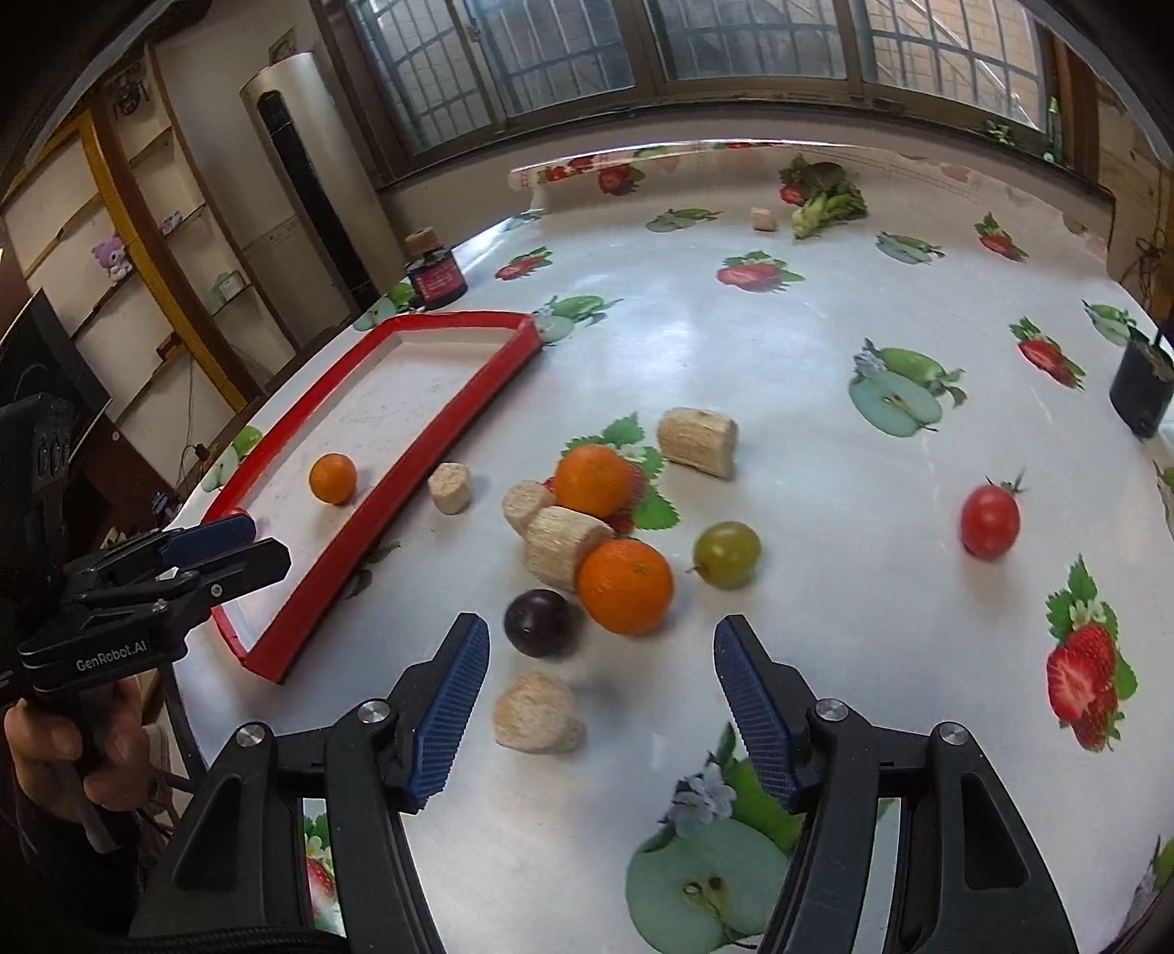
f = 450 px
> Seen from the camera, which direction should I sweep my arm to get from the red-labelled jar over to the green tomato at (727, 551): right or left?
Right
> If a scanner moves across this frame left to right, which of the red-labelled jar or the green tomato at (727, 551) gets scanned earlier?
The red-labelled jar
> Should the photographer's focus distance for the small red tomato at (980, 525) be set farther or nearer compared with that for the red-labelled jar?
Nearer
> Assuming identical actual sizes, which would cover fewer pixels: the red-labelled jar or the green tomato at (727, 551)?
The red-labelled jar
